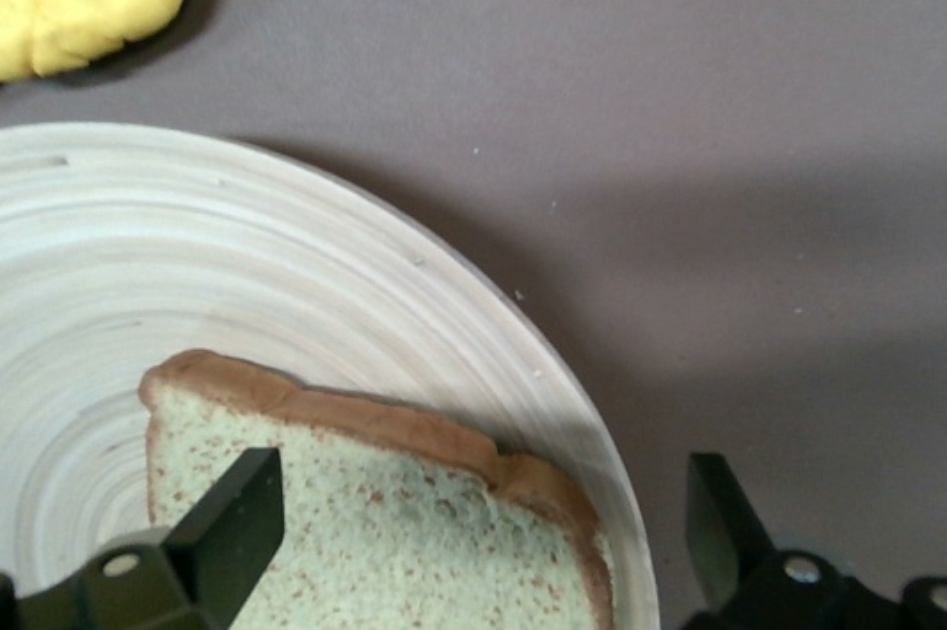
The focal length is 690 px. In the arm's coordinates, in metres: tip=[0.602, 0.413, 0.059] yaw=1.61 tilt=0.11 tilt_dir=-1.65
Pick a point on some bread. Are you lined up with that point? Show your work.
Bread: at (427, 535)
Spot straight below the gripper: (507, 420)
Gap right in the image ≈ -0.020 m
Gap up in the image ≈ -0.028 m
Image right, in the arm's axes = (cos(yaw), sin(yaw)) = (cos(1.61), sin(1.61)) = (-0.039, 0.999)
Image up, in the arm's axes = (-sin(yaw), cos(yaw)) = (-0.999, -0.039)
Move = gap right · image right + gap up · image up = -0.020 · (-0.039, 0.999) + (-0.028) · (-0.999, -0.039) = (0.029, -0.019) m
Target = tip + move = (0.602, 0.413) + (0.029, -0.019) = (0.631, 0.394) m
Length of the move = √(0.029² + (-0.019)²) = 0.035 m
Lined up (within 0.02 m)? 0.035 ≥ 0.02, so no
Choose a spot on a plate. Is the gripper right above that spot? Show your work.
Plate: at (127, 245)
Spot straight below the gripper: (507, 420)
Gap right in the image ≈ -0.112 m
Gap up in the image ≈ 0.049 m
Image right, in the arm's axes = (cos(yaw), sin(yaw)) = (cos(1.61), sin(1.61)) = (-0.039, 0.999)
Image up, in the arm's axes = (-sin(yaw), cos(yaw)) = (-0.999, -0.039)
Move = gap right · image right + gap up · image up = -0.112 · (-0.039, 0.999) + 0.049 · (-0.999, -0.039) = (-0.045, -0.114) m
Target = tip + move = (0.602, 0.413) + (-0.045, -0.114) = (0.557, 0.299) m
Length of the move = √((-0.045)² + (-0.114)²) = 0.123 m
Lined up (within 0.02 m)? 0.123 ≥ 0.02, so no
